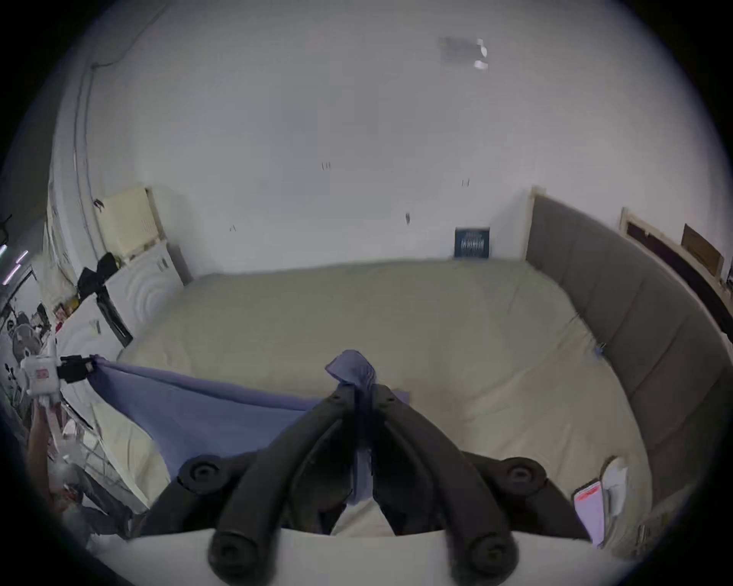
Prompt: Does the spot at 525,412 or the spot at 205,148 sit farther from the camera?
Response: The spot at 205,148

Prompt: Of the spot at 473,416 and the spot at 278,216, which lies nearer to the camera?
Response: The spot at 473,416

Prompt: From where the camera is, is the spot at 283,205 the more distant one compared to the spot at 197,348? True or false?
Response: True

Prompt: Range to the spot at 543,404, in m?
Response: 0.314 metres

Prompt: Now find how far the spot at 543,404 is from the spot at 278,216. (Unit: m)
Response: 1.239 metres

